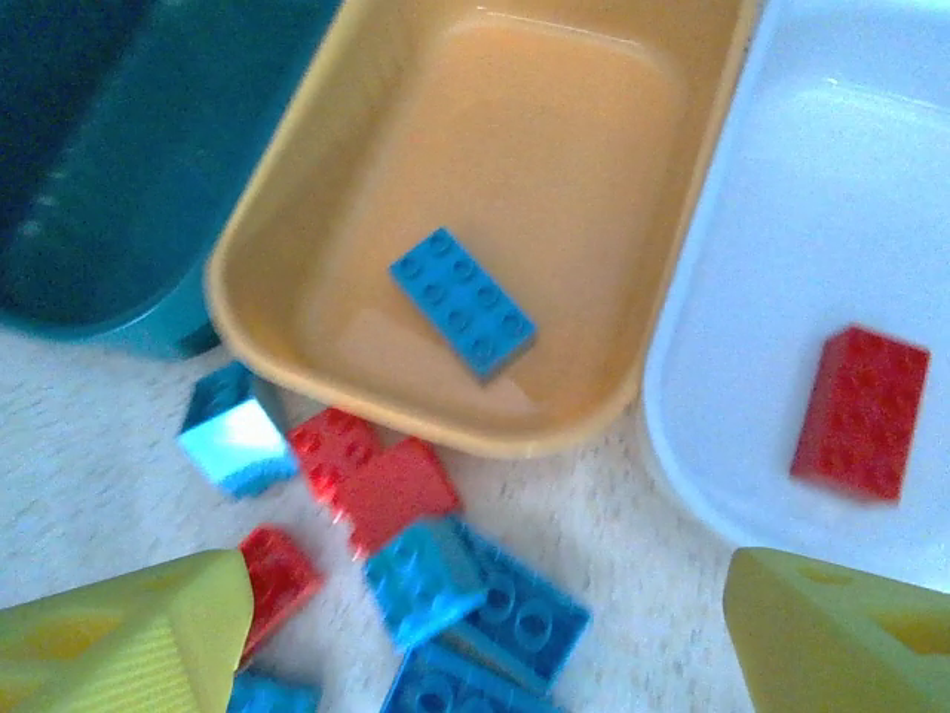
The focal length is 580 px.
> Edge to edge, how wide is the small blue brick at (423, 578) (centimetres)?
Close to 3.5 centimetres.
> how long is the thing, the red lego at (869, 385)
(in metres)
Approximately 0.063 metres.
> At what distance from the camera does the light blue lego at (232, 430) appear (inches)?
8.9 inches or so.
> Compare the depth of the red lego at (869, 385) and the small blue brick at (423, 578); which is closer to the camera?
The small blue brick sits closer.
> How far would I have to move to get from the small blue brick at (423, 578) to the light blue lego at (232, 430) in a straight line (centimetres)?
Around 9.6 centimetres.
